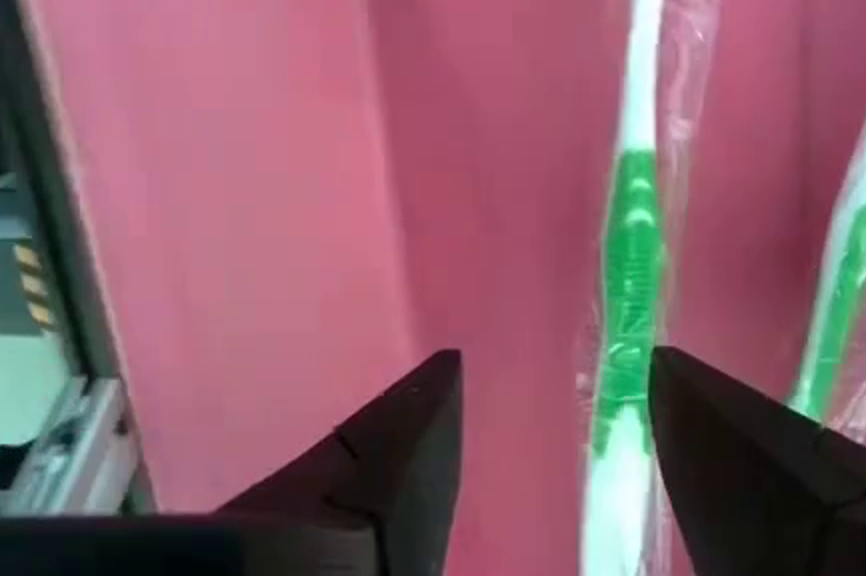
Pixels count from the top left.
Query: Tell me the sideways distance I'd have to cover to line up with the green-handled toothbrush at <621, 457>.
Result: right: 14 mm
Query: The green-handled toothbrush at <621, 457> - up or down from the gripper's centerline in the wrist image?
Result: down
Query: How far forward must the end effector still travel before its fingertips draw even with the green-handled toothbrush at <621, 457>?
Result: 19 mm
